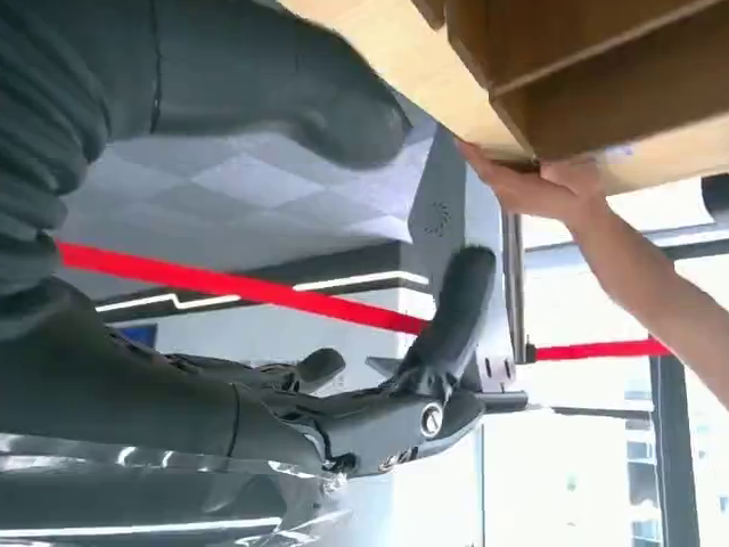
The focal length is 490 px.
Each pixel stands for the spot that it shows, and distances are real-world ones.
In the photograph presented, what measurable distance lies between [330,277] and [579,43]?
3.924 meters

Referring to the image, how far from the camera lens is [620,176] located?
0.498 m

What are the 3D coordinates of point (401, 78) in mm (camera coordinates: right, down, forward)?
(27, -141, 354)

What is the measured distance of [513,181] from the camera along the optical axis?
46.5cm

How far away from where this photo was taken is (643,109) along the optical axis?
15.6 cm

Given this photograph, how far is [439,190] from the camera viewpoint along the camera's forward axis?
143.2 centimetres

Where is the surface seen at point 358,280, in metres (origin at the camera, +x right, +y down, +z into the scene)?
(-0.043, 0.059, 3.899)

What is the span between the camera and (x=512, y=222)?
5.566 ft

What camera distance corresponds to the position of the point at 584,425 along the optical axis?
3.489 m

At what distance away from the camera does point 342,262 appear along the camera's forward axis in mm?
4018

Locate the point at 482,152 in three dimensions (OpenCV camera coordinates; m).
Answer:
(0.111, -0.114, 0.458)

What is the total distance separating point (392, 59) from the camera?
13.15 inches

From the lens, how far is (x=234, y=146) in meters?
2.258
